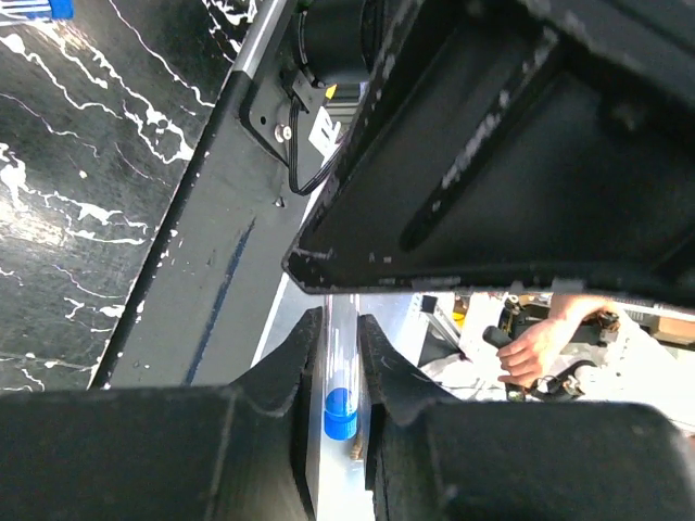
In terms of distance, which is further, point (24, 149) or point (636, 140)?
point (24, 149)

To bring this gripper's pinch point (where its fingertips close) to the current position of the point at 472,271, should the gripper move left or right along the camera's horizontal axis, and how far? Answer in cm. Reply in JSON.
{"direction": "right", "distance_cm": 2.8}

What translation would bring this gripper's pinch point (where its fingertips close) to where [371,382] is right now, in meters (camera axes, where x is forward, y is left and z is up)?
(-0.065, -0.006, -0.004)

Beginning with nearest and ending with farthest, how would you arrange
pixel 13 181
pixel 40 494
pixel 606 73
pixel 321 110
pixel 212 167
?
pixel 40 494
pixel 606 73
pixel 13 181
pixel 212 167
pixel 321 110

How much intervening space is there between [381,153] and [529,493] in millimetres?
77

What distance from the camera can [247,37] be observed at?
0.957 feet

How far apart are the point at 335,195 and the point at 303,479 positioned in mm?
62

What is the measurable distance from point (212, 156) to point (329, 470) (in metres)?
0.406

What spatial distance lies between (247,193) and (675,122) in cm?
28.2

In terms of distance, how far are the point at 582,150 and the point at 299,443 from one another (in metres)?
0.069

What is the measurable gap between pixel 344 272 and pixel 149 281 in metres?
0.192

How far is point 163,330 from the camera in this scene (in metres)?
0.268

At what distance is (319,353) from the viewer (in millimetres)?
104

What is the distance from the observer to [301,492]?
69 millimetres

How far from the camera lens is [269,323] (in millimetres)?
364

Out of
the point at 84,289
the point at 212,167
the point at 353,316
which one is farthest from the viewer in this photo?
the point at 212,167

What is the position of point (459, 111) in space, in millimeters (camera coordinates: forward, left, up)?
(85, -22, 31)

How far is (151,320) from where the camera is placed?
26.0 cm

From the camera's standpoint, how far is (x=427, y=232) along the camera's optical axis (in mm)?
93

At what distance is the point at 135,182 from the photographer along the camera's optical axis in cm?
23.8

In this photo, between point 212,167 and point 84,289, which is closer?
point 84,289

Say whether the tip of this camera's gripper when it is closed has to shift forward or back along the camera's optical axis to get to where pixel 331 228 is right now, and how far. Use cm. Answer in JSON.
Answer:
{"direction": "back", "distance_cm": 4.4}

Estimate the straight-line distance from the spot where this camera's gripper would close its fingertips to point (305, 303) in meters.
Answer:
0.261

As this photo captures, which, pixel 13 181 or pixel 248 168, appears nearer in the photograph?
pixel 13 181

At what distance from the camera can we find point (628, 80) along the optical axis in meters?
0.062

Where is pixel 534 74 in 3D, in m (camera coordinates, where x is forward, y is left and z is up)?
(0.069, -0.031, 0.031)

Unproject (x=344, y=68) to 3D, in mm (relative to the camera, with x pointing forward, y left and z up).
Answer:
(318, 3, 147)
